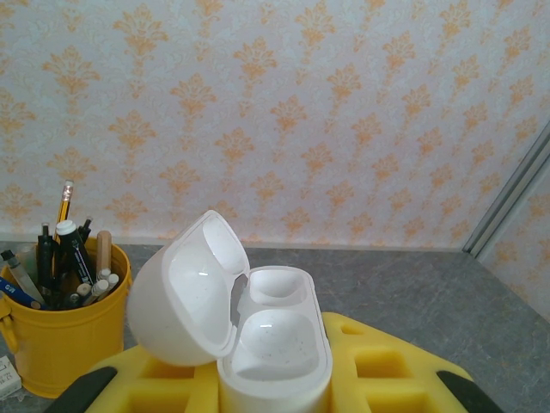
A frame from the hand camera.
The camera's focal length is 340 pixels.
Along the viewing direction, how far away is the open white charging case @ (273,335)? In centimetres, please. Use a full sentence. By my estimate, the open white charging case @ (273,335) is 7.2 cm from the camera.
Let me know the depth of the spot at (289,341). In centimetres, please. Use a full sentence. In this image, the depth of the spot at (289,341) is roughly 7.0 cm.
Between the spot at (465,368) and the spot at (269,359), which is at greater depth? Use a full sentence. Given the spot at (465,368) and the spot at (269,359), the farther one from the lens is the spot at (465,368).
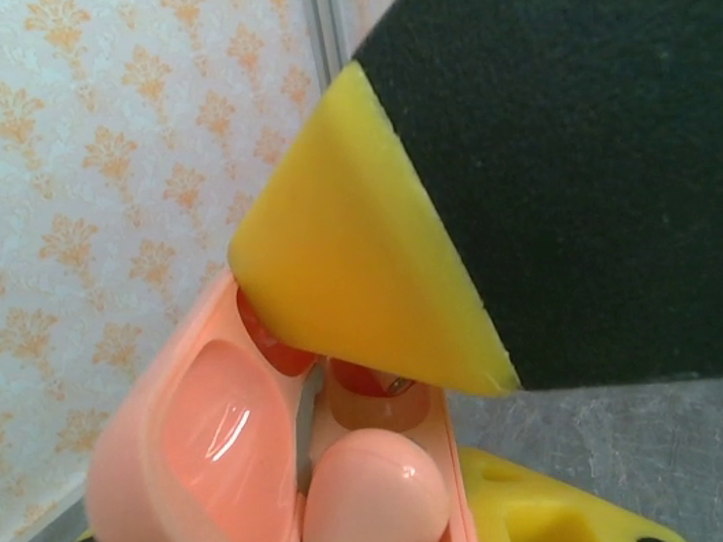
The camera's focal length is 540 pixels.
Along the viewing direction, how far away is the spot at (112,315)? In centimetres, please. Use a full sentence. By my estimate, the spot at (112,315) is 57.1 cm from the camera.
Let me know the depth of the open salmon-pink charging case @ (201,487). In centimetres, please. Use a full sentence. In this image, the depth of the open salmon-pink charging case @ (201,487) is roughly 5.5 cm.
Between the spot at (155,297) and the spot at (204,319), which is at greater depth? Use a full sentence. Given the spot at (155,297) and the spot at (204,319), the farther one from the lens is the spot at (155,297).
